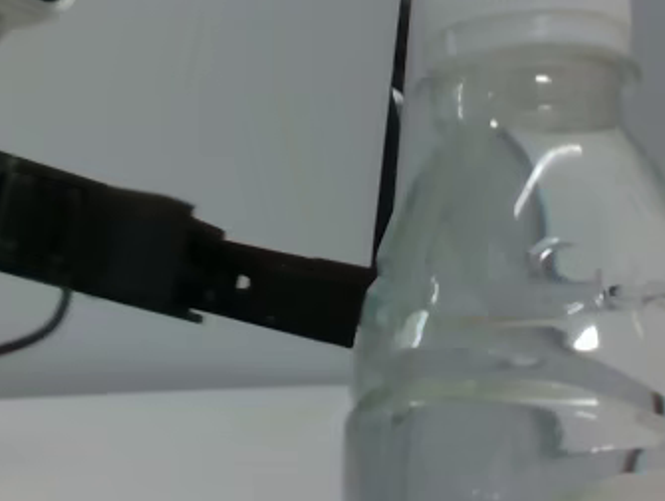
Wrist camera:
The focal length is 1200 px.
Q1. How much distance separates the camera from the point at 211,183? Reply in plain English.
A1. About 32.3 in.

Q2. How far back from the lens is the point at 328,32? Reply in plain English.
A2. Approximately 32.6 in.

Q3. Compute the depth of the point at 183,185 in camera coordinates. Reply in plain English.
A3. I'd estimate 32.1 in.

Q4. What depth would a depth sensor at the camera report for the point at 386,66? Reply in plain English.
A4. I'd say 33.5 in.

Q5. I want to know how far the point at 173,14 is from the camera. Reply in plain English.
A5. Approximately 30.8 in.

Q6. Tell me how far into the scene the point at 310,42 sits, measured from the camera. Reply in plain English.
A6. It's 32.4 in away.

